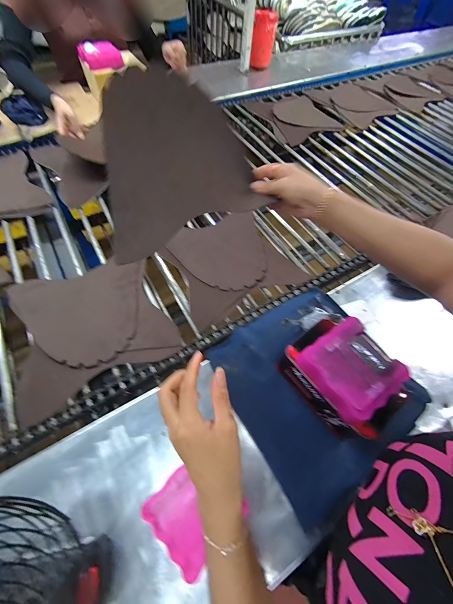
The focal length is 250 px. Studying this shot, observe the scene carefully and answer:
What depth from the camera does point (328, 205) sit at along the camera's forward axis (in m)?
0.36

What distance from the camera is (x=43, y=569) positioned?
245 millimetres

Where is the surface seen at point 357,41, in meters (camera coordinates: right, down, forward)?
(0.731, -1.457, 1.412)

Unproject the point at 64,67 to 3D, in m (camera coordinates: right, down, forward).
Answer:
(-0.590, -0.858, 0.924)

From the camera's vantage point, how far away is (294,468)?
365mm

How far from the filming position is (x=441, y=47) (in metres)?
1.46

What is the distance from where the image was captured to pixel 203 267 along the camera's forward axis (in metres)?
0.57

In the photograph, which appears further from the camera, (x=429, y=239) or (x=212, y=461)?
(x=429, y=239)

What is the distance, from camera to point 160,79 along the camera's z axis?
0.34 m

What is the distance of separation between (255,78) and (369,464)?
4.871 feet

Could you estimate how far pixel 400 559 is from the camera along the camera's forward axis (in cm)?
20.2

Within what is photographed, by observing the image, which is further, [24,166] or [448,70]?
[448,70]

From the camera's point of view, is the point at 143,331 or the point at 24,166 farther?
the point at 24,166

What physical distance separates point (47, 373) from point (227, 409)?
1.212ft

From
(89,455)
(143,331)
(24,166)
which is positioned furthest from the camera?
(24,166)

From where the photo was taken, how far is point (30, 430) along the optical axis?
40.9 cm

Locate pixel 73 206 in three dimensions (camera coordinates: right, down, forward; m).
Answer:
(-0.410, -0.257, 0.676)

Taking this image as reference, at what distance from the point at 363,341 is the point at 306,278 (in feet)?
0.89

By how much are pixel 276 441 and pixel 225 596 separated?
0.18 m

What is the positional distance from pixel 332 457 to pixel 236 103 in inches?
46.83

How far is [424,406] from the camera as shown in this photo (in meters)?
0.42

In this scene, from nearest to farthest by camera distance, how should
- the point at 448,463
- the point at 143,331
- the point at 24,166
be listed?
the point at 448,463
the point at 143,331
the point at 24,166

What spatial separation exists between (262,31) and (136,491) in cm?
155.2
